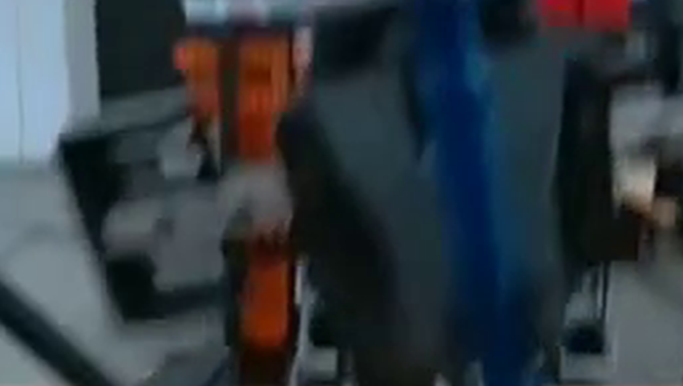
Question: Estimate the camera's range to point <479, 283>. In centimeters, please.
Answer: 15.1cm

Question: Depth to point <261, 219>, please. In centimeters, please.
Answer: 22.2cm

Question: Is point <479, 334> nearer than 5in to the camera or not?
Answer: no

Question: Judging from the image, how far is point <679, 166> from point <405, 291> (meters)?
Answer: 0.091m

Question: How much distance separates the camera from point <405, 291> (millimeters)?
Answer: 173mm

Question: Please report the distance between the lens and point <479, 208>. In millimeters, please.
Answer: 148mm

